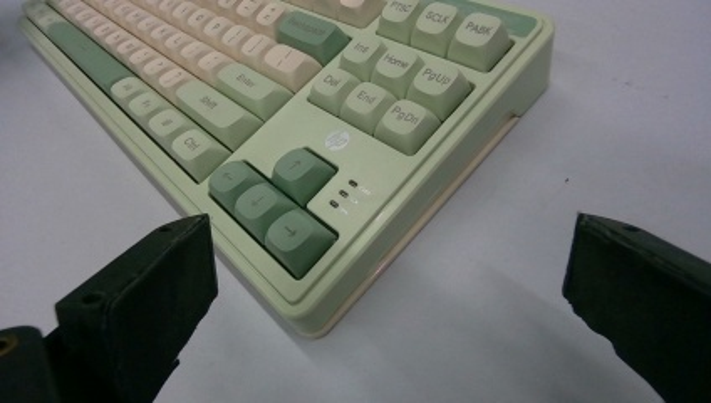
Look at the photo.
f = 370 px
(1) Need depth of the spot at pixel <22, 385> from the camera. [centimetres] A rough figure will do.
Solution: 5 centimetres
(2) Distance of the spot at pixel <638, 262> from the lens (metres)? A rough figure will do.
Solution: 0.07 metres
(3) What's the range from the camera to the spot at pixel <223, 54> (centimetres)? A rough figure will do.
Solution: 19 centimetres
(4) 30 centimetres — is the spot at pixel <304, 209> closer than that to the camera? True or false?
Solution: true
